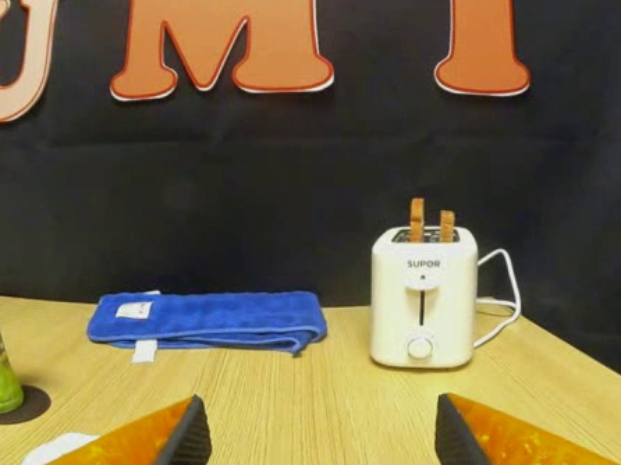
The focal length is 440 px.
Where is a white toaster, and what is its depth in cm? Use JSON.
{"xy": [426, 272], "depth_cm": 45.7}
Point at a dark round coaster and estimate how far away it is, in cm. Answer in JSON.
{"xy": [36, 401], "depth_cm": 35.3}
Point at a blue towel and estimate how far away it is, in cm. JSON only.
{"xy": [234, 318], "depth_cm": 63.4}
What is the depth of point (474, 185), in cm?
69.0
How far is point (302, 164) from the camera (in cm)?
69.3
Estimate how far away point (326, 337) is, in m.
0.606
